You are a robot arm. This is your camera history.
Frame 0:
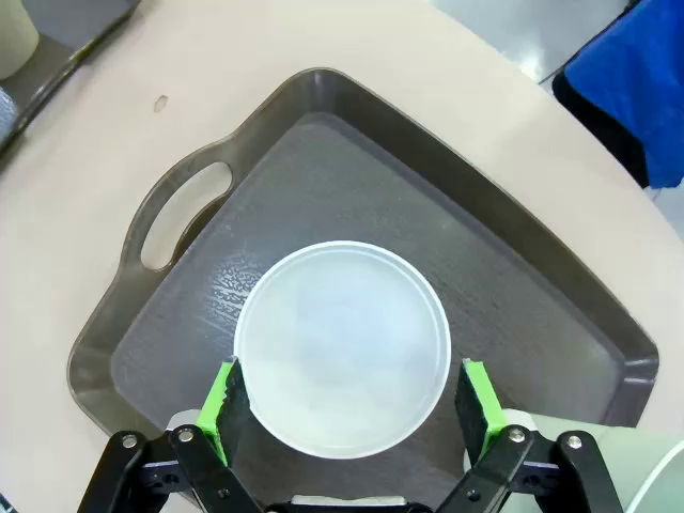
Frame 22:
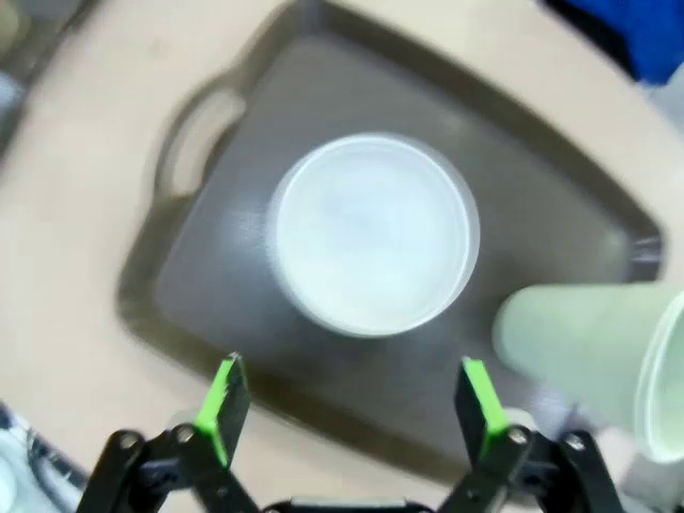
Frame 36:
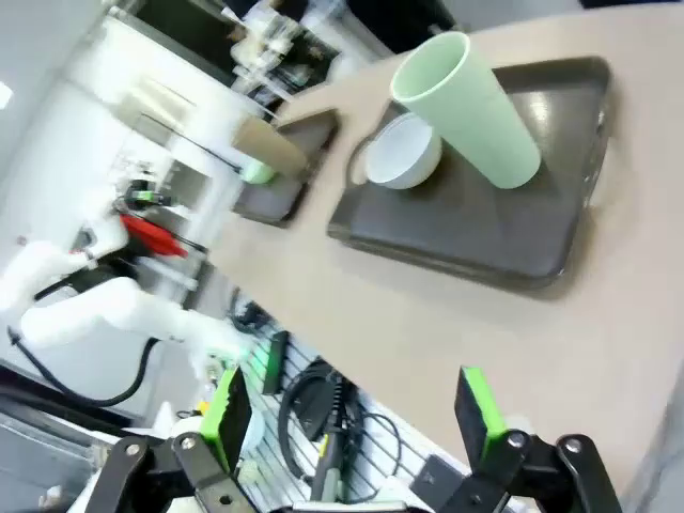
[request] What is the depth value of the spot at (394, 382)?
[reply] About 40.2 centimetres
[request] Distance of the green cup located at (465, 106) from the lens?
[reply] About 29.6 centimetres
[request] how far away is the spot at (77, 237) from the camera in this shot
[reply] About 356.6 centimetres
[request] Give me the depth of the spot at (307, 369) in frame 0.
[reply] About 22.1 centimetres
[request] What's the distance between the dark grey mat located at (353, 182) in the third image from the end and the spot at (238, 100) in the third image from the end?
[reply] About 10.9 centimetres
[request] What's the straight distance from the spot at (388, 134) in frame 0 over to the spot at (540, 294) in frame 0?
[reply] About 16.6 centimetres
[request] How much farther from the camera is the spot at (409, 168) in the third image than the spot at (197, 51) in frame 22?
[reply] 19.3 centimetres
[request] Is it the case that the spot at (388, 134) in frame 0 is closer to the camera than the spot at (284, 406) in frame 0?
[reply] No
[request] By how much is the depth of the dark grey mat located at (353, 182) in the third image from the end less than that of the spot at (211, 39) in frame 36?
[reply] 353.7 centimetres
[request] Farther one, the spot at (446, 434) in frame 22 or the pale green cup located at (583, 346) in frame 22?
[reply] The spot at (446, 434) in frame 22
